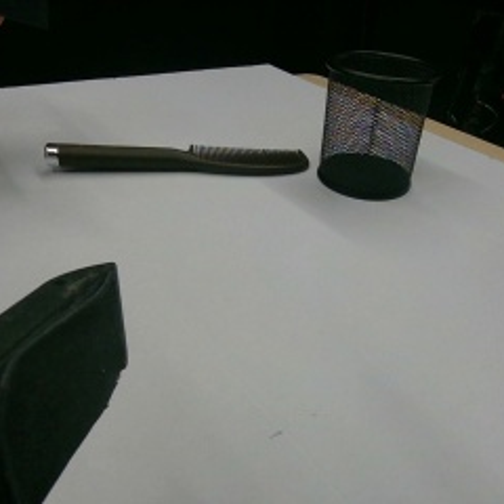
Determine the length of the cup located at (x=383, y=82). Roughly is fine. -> 5 in
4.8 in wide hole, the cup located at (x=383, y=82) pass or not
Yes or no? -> Yes
